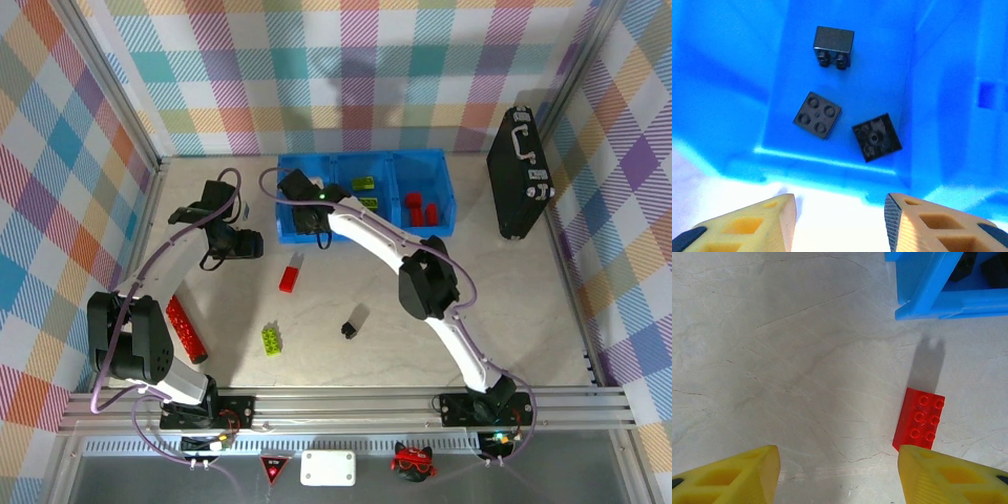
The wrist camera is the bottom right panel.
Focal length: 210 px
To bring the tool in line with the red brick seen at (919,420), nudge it right.
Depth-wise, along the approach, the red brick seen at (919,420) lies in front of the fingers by 87 mm.
